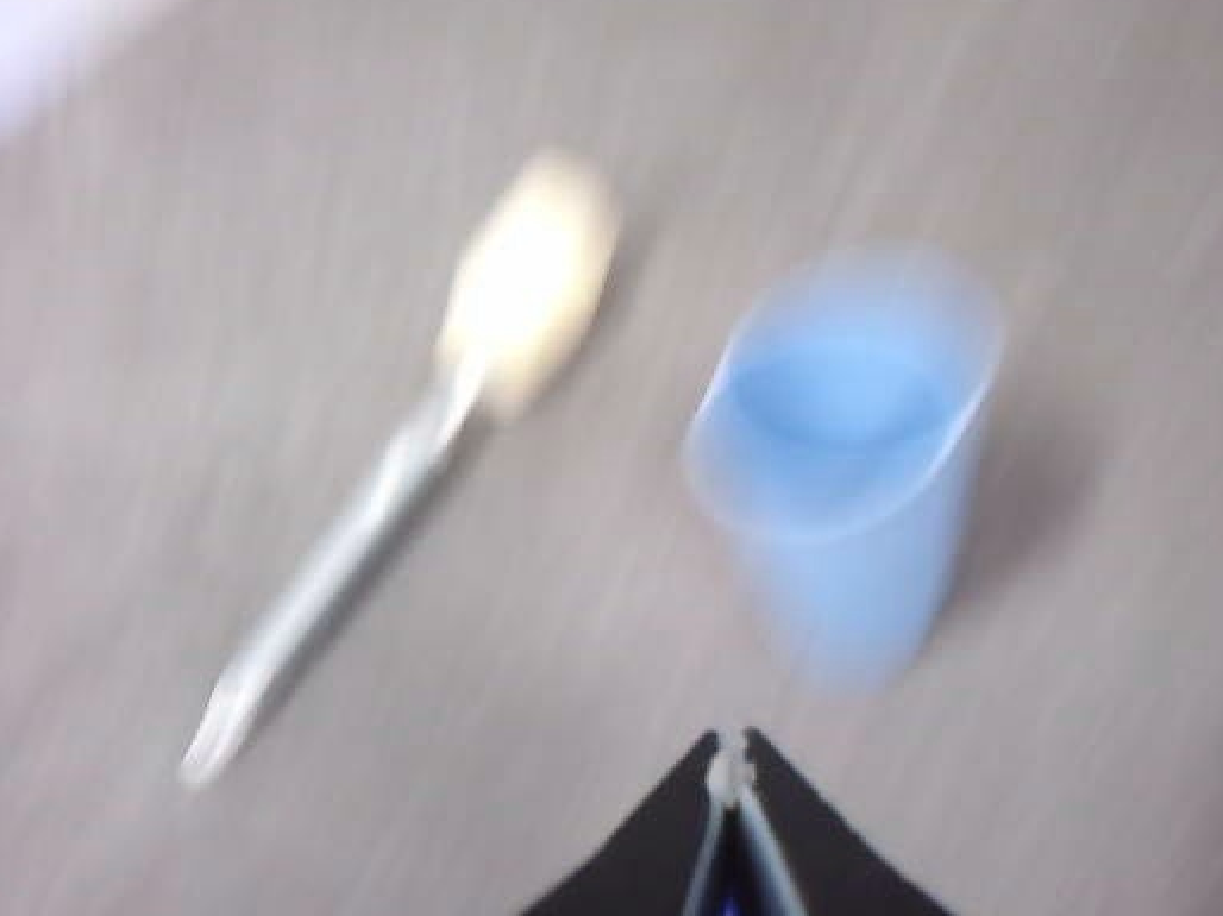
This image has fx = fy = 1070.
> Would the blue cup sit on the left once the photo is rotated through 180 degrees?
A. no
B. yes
B
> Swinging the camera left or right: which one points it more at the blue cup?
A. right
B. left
A
